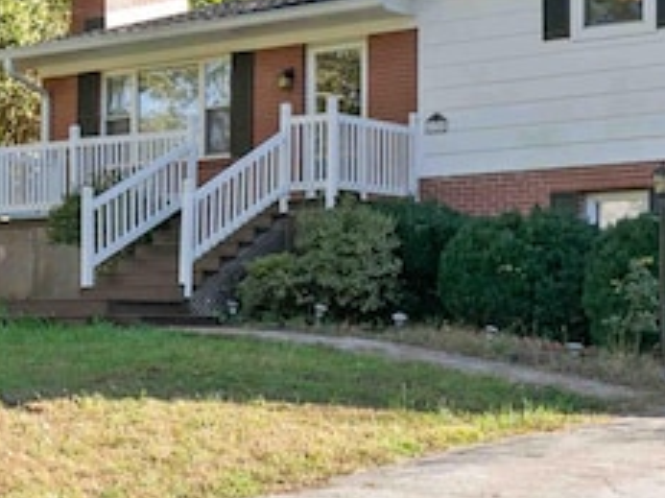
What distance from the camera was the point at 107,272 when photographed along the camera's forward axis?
57.1 ft

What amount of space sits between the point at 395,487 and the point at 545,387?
12.2ft

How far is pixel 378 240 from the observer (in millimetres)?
15340

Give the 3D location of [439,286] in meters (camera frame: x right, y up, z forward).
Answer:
(1.07, -0.38, 15.17)

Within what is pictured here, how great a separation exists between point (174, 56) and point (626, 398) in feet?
35.3

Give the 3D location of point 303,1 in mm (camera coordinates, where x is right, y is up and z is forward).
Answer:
(-350, 3141, 19328)

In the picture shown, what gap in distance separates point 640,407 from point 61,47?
40.7 feet

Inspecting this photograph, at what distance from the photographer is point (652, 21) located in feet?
49.8

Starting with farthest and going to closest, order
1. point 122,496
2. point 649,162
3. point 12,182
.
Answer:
point 12,182, point 649,162, point 122,496

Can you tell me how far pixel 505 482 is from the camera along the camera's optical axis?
25.8 feet

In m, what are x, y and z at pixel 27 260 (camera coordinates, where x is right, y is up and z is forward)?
(-3.80, -0.14, 19.85)

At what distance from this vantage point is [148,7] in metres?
22.8

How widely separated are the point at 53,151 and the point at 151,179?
9.31 feet

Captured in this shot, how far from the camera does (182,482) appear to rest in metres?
8.06

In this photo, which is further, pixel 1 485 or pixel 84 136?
pixel 84 136

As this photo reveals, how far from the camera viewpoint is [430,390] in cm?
1088

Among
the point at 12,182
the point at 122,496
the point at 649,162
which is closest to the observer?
the point at 122,496

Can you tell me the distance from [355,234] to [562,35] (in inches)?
122

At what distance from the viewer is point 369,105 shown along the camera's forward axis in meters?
18.0

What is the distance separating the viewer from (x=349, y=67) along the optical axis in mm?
18531

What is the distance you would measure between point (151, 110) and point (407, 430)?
12.3 metres

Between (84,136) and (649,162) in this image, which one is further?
(84,136)
